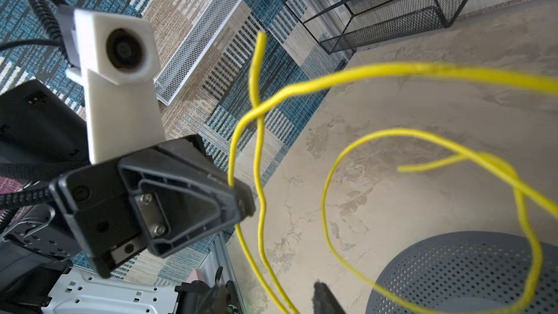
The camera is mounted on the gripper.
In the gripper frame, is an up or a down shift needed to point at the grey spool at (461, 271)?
Down.
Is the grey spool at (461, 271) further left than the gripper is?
no
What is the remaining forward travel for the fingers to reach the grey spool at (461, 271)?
Approx. 77mm.
